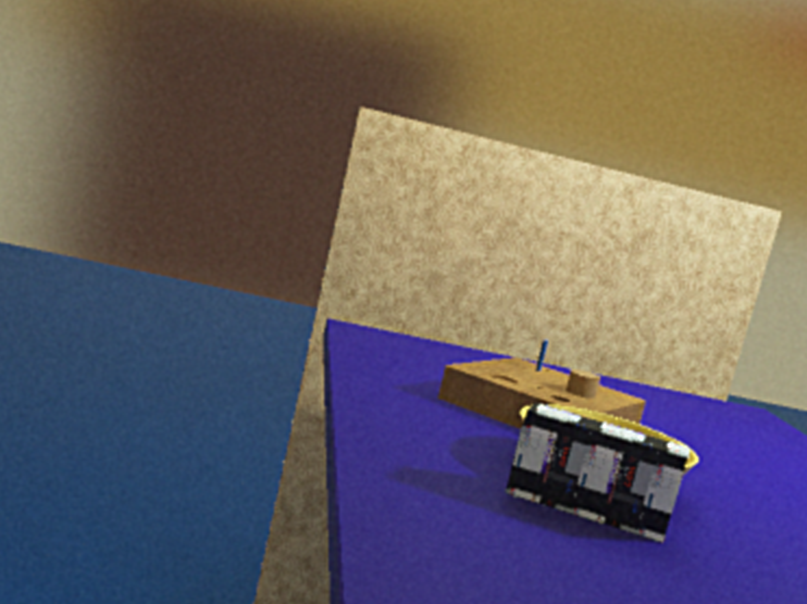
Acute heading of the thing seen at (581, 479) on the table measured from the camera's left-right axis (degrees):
19°
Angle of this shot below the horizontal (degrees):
8°
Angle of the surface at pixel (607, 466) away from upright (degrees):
0°
